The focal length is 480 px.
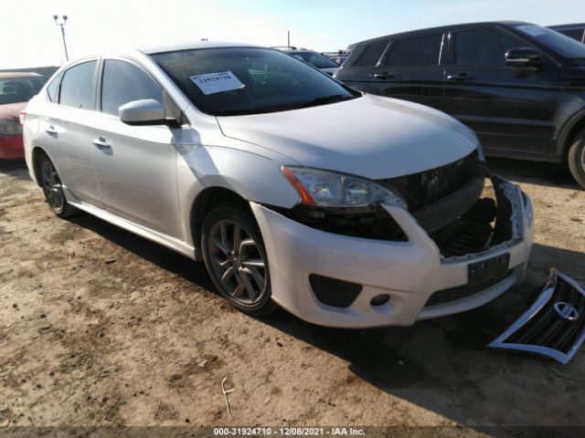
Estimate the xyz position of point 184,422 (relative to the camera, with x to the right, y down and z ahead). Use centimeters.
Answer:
(-49, 92, 215)

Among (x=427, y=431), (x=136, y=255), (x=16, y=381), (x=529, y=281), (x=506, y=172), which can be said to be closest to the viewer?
(x=427, y=431)

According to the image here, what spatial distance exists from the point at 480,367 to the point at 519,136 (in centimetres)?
347

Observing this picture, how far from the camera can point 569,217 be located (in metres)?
4.13

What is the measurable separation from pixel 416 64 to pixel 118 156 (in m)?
4.03

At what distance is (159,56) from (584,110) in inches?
154

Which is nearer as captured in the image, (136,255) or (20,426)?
(20,426)

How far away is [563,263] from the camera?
3346 millimetres

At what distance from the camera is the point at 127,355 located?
2.65 metres

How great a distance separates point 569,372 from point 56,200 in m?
4.59

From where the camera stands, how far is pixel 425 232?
2.26m

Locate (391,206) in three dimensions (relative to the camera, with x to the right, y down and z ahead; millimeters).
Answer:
(464, -58, 2229)

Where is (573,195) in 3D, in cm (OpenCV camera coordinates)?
(275, -23, 466)

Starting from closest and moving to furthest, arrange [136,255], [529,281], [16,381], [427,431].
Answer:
[427,431], [16,381], [529,281], [136,255]

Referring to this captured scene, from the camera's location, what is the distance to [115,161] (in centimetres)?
342

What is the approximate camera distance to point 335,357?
2520 mm

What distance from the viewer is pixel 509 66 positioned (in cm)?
507

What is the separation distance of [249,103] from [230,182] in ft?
2.44

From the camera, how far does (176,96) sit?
2.98m

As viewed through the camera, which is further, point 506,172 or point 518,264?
point 506,172

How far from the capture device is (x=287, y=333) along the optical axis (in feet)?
9.04

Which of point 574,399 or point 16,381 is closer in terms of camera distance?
point 574,399

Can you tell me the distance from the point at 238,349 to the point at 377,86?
4.60 meters
